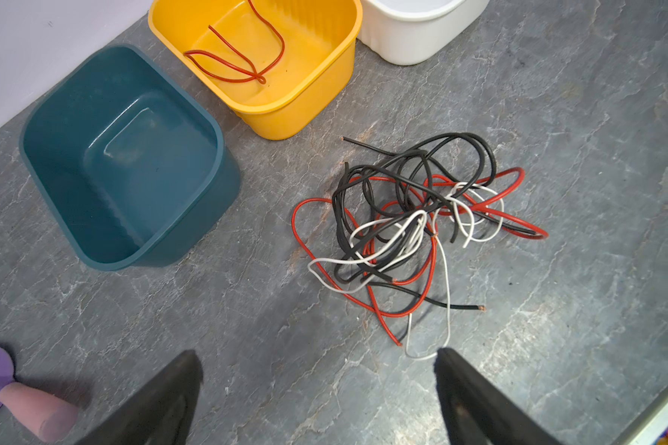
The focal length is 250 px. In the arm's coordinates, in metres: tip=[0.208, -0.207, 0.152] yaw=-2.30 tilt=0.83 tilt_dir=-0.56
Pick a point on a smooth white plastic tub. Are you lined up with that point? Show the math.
Smooth white plastic tub: at (408, 29)
Going straight down, the gripper lands at: (337, 340)
Gap right in the picture ≈ 0.082 m
Gap up in the picture ≈ 0.260 m
Picture right, in the arm's axes = (cos(yaw), sin(yaw)) = (cos(-2.30), sin(-2.30)) = (-0.666, -0.746)
Picture up, in the arm's axes = (-sin(yaw), cos(yaw)) = (0.746, -0.666)
Move = gap right × picture right + gap up × picture up = 0.082 × (-0.666, -0.746) + 0.260 × (0.746, -0.666) = (0.139, -0.234) m
Target = tip + move = (0.208, -0.207) + (0.139, -0.234) = (0.347, -0.441) m
Length of the move = √(0.139² + (-0.234)²) = 0.272 m
Lined up (within 0.02 m)? 0.272 ≥ 0.02, so no
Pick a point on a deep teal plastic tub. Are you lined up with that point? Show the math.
Deep teal plastic tub: at (130, 163)
Going straight down, the gripper lands at: (337, 340)
Gap right in the picture ≈ -0.256 m
Gap up in the picture ≈ 0.194 m
Picture right, in the arm's axes = (cos(yaw), sin(yaw)) = (cos(-2.30), sin(-2.30)) = (-0.666, -0.746)
Picture up, in the arm's axes = (-sin(yaw), cos(yaw)) = (0.746, -0.666)
Move = gap right × picture right + gap up × picture up = -0.256 × (-0.666, -0.746) + 0.194 × (0.746, -0.666) = (0.315, 0.062) m
Target = tip + move = (0.208, -0.207) + (0.315, 0.062) = (0.523, -0.145) m
Length of the move = √(0.315² + 0.062²) = 0.321 m
Lined up (within 0.02 m)? 0.321 ≥ 0.02, so no
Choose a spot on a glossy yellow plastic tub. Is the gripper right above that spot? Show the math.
Glossy yellow plastic tub: at (318, 25)
Going straight down, the gripper lands at: (337, 340)
Gap right in the picture ≈ -0.008 m
Gap up in the picture ≈ 0.333 m
Picture right, in the arm's axes = (cos(yaw), sin(yaw)) = (cos(-2.30), sin(-2.30)) = (-0.666, -0.746)
Picture up, in the arm's axes = (-sin(yaw), cos(yaw)) = (0.746, -0.666)
Move = gap right × picture right + gap up × picture up = -0.008 × (-0.666, -0.746) + 0.333 × (0.746, -0.666) = (0.254, -0.216) m
Target = tip + move = (0.208, -0.207) + (0.254, -0.216) = (0.462, -0.423) m
Length of the move = √(0.254² + (-0.216)²) = 0.333 m
Lined up (within 0.02 m)? 0.333 ≥ 0.02, so no
